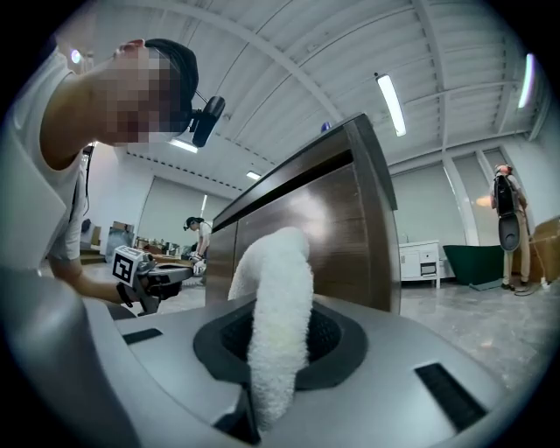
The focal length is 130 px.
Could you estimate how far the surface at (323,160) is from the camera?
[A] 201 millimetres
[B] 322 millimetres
A
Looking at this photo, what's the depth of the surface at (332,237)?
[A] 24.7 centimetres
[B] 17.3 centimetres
B
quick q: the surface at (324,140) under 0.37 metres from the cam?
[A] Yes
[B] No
A
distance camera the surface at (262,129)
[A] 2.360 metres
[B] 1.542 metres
A
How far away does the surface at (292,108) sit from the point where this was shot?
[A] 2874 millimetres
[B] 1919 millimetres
B
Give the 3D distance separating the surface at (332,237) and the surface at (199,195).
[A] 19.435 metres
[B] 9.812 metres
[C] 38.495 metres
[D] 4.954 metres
D
